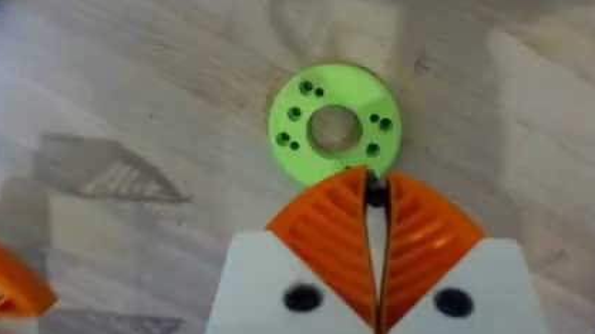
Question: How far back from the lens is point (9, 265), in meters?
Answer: That's 0.256 meters.

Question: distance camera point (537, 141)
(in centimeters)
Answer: I'd estimate 34.5 centimeters.

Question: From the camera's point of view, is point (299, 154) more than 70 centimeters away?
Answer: no

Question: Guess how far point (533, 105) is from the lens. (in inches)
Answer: I'd say 13.3 inches.

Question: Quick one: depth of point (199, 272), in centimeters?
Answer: Around 41.2 centimeters.

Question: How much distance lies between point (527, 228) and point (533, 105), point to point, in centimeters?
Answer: About 9.2 centimeters.

